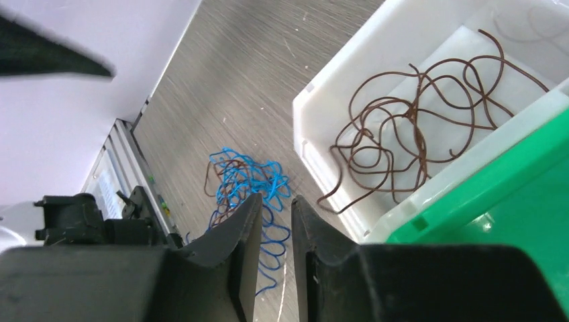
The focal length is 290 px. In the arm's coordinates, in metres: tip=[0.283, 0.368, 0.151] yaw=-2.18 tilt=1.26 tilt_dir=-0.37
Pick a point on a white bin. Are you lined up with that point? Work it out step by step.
White bin: pixel (417, 31)
Spot straight below the gripper: (348, 217)
Error right in the picture: about 0.069 m
Error up in the picture: about 0.129 m
Picture right, in the arm's axes = (cos(yaw), sin(yaw)) = (cos(-2.18), sin(-2.18)) = (-0.572, -0.820)
Picture up, in the arm's axes = (-sin(yaw), cos(yaw)) = (0.820, -0.572)
Move = error right * picture right + error up * picture up = 0.069 * (-0.572, -0.820) + 0.129 * (0.820, -0.572) = (0.066, -0.130) m
Target = tip + move = (0.283, 0.368) + (0.066, -0.130) = (0.349, 0.238) m
Length of the move = sqrt(0.066^2 + (-0.130)^2) = 0.146 m
Lined up (within 0.02 m)? 0.146 >= 0.02, so no
